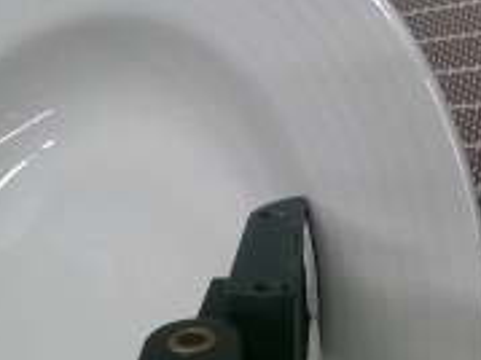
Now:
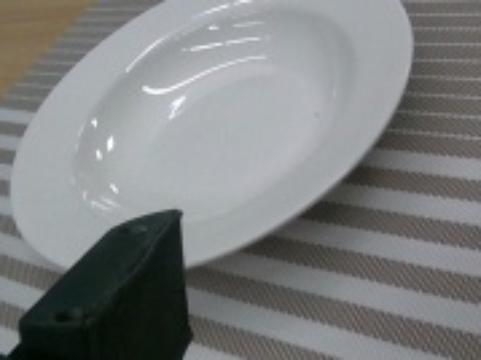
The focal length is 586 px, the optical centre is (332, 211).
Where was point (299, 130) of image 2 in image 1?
hidden
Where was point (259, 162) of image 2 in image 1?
out of view
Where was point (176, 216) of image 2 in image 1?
on the gripper
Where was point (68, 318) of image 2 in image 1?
on the gripper
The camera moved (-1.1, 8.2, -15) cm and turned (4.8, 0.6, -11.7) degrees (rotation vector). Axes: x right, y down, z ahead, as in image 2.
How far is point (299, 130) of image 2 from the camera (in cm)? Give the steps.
Same point in image 1: hidden, so can't triangulate
Estimated depth: about 28.8 cm
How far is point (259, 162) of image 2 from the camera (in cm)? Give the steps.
Same point in image 1: out of view, so can't triangulate
Estimated depth: about 28.9 cm
